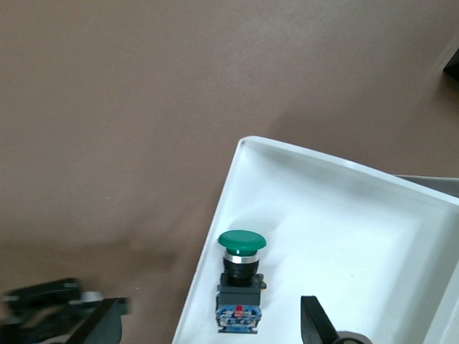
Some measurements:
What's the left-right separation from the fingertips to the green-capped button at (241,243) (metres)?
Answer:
right 0.020 m
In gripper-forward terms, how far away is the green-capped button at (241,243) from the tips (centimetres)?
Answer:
approx. 6.7 cm
